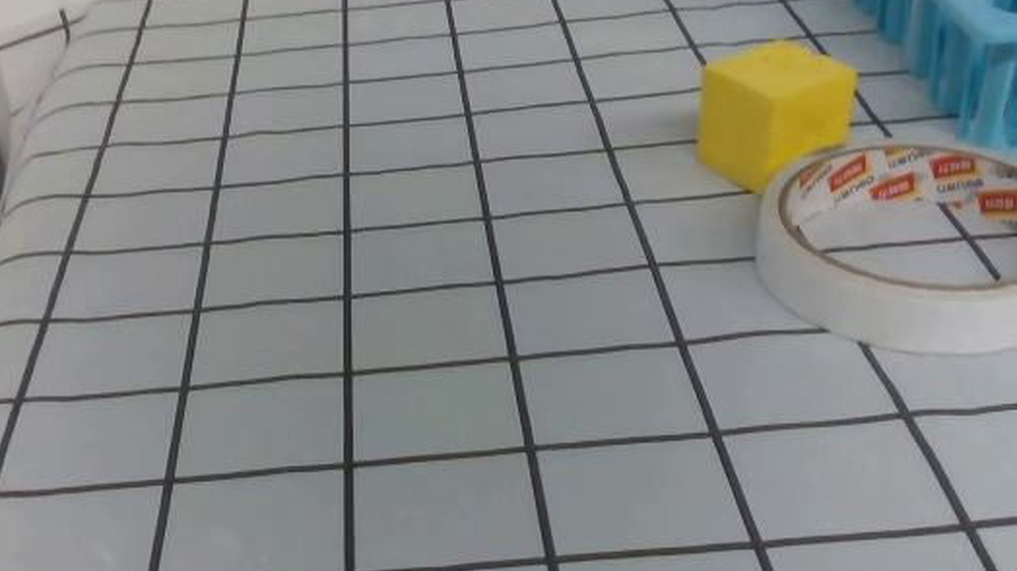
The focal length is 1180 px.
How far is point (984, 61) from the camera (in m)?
0.397
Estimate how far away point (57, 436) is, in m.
0.342
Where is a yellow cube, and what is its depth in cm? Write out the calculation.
Position in the image: (773, 109)
Edges: (701, 113), (848, 123)
Apparent span = sqrt((848 - 701)^2 + (123 - 113)^2) = 147 px
Actual span: about 4.9 cm
Depth = focal length * actual span / apparent span = 1180 * 4.9 / 147 = 39.3 cm
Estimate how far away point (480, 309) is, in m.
0.373
